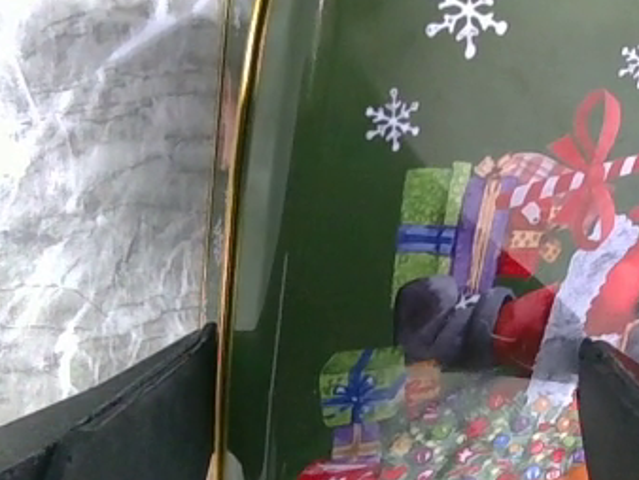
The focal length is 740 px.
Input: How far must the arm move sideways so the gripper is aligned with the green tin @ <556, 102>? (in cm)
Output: Approximately 2.7 centimetres right.
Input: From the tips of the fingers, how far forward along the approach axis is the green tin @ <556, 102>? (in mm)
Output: Around 17 millimetres to go.
